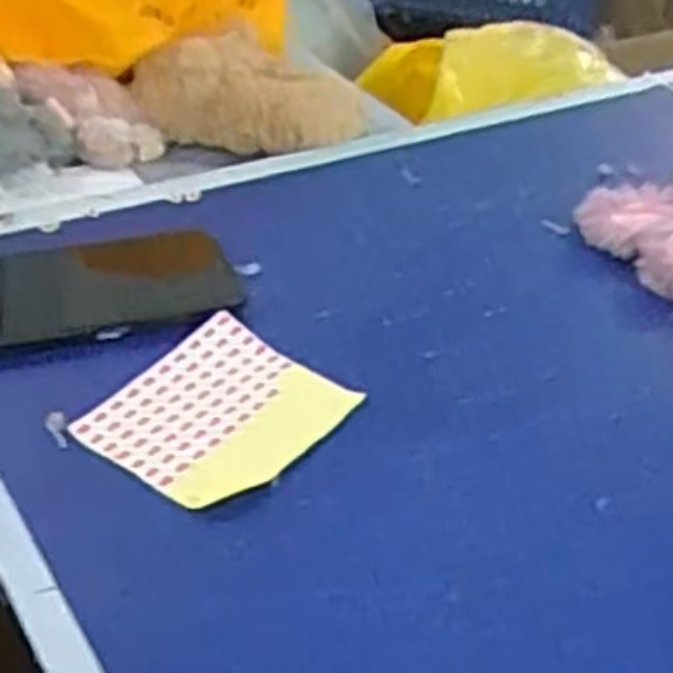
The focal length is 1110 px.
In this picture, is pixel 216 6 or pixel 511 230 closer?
pixel 511 230

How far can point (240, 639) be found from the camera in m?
0.470

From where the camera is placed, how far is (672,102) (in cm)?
91.2

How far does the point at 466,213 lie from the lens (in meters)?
0.736

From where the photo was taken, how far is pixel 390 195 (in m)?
0.741

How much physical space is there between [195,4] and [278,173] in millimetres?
128

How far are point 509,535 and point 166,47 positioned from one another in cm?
41.8

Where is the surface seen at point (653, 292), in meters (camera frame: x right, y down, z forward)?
(0.201, -0.028, 0.705)

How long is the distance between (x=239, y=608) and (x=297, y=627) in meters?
0.028

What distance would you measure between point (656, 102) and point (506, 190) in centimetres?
22.6

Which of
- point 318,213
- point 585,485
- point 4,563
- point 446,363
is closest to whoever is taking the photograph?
point 4,563

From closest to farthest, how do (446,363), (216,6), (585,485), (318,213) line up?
(585,485), (446,363), (318,213), (216,6)

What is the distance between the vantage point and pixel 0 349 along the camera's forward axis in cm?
57.5

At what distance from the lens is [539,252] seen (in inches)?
28.20

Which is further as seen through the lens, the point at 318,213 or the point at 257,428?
the point at 318,213

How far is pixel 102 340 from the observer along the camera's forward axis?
59.8 cm

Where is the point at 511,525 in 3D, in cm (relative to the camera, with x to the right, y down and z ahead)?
(8.5, 9.2, 54.0)

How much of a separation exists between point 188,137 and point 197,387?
26.9cm

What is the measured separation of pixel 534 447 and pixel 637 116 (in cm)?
40.9

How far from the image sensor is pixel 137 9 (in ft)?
2.433

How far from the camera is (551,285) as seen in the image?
693mm

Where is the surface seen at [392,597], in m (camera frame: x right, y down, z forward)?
(0.025, 0.115, 0.489)

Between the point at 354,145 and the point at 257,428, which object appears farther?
the point at 354,145
